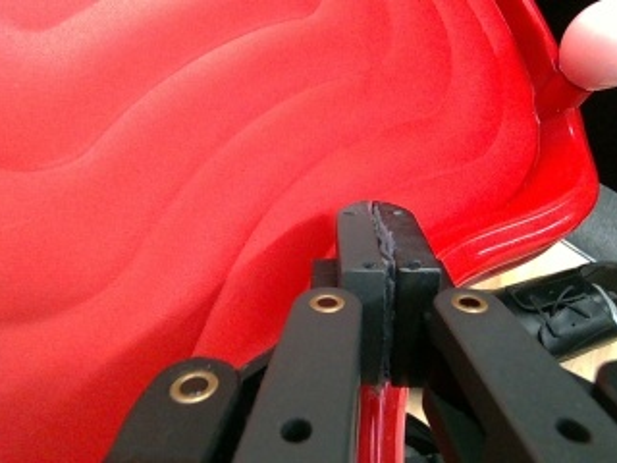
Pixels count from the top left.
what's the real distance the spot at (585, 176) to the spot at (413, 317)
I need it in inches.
4.1 in
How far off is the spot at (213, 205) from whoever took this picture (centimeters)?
10.3 cm
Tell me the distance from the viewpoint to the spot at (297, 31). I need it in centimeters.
11.7 cm
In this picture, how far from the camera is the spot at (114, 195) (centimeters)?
9.3 cm
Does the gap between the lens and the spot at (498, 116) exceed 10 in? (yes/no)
No
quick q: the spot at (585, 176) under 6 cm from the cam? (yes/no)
No
